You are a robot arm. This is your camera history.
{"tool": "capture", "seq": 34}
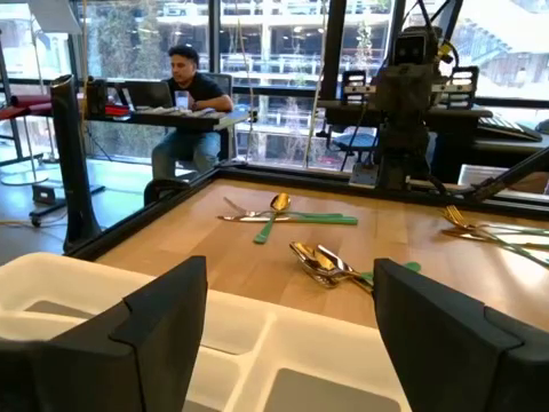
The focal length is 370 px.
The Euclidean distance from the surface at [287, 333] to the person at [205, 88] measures 8.5 feet.
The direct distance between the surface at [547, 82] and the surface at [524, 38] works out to 1.3 feet.
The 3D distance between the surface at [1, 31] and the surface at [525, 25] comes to 15.3 feet.
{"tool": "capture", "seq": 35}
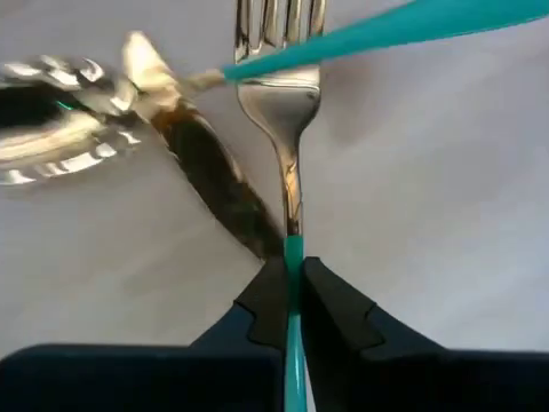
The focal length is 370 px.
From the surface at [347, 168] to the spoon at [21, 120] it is 0.4 feet.
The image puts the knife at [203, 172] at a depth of 0.5 feet.
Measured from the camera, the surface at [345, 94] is 0.5 feet away.
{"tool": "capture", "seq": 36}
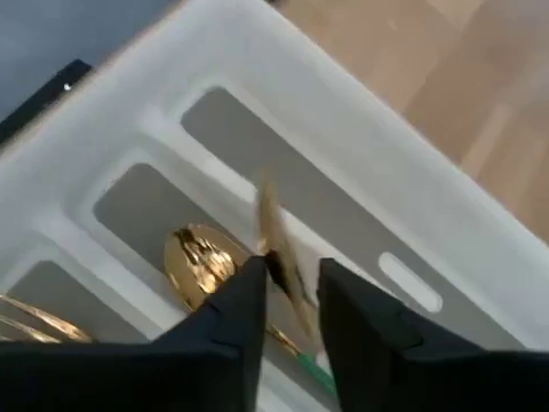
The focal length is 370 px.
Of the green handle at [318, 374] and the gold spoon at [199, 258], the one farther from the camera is the green handle.
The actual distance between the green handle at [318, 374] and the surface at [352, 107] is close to 0.4 feet.
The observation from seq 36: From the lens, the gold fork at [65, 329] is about 0.4 feet away.
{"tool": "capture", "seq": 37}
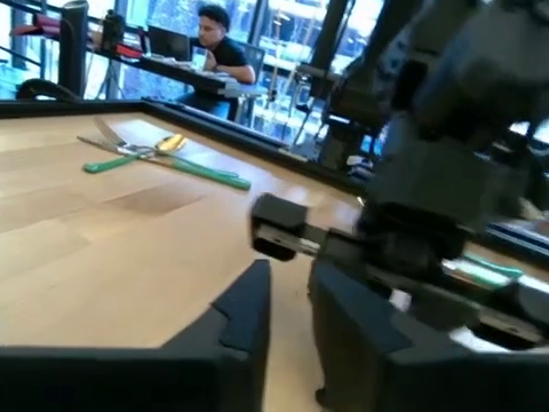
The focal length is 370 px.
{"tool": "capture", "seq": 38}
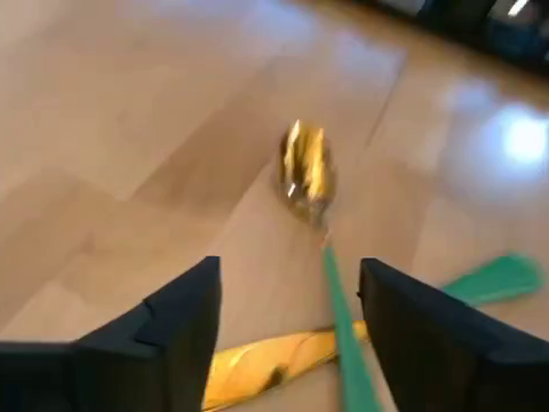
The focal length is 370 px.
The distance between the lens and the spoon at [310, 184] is 0.7 feet.
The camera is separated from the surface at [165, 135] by 0.7 feet.
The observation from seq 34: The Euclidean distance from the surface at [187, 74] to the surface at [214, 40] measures 3.2 feet.
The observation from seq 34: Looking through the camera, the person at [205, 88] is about 8.7 feet away.
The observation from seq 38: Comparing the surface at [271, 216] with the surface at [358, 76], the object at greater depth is the surface at [358, 76].
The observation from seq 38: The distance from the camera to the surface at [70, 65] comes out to 0.8 feet.
